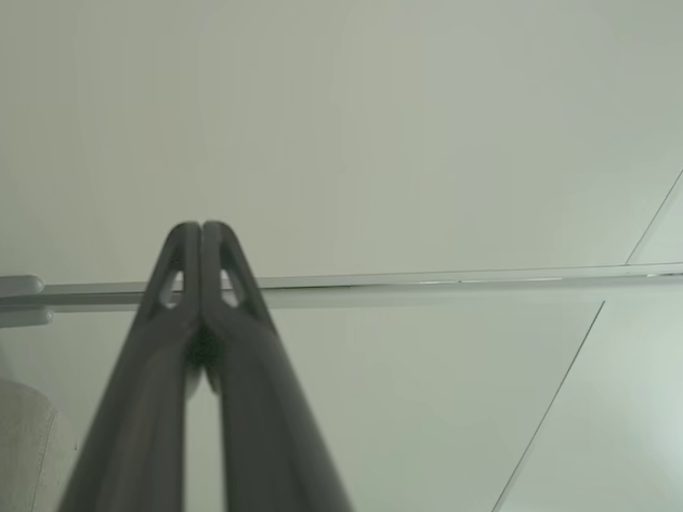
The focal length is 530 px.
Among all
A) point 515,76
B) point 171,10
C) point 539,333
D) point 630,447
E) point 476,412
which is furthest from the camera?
point 630,447

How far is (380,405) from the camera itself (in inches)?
45.58

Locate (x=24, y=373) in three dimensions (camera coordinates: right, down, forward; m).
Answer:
(-0.597, 0.234, 0.931)

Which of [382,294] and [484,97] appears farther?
[382,294]

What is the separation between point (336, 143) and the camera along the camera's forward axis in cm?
74.0

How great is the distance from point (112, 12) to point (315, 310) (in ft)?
1.936

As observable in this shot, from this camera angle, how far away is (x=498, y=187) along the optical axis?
85.1 centimetres

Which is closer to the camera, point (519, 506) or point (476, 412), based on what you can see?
point (476, 412)

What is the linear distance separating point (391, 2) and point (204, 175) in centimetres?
33.0

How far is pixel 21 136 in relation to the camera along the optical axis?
2.057 feet

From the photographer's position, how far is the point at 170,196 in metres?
0.739

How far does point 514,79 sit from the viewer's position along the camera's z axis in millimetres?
733

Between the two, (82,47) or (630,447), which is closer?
(82,47)

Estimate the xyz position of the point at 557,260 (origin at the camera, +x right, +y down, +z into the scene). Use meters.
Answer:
(0.348, 0.003, 0.977)

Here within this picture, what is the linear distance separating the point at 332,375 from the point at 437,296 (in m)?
0.260

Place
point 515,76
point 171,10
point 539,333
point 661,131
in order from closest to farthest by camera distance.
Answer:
point 171,10 < point 515,76 < point 661,131 < point 539,333

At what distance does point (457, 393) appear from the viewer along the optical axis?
3.831 ft

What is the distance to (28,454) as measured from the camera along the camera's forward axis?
574 mm

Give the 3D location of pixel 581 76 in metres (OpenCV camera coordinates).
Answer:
(0.308, -0.236, 0.750)

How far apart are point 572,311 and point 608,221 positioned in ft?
0.629

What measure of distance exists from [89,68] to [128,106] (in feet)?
0.224

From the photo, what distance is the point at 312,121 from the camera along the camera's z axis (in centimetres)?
70.9

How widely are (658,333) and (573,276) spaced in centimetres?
24.7
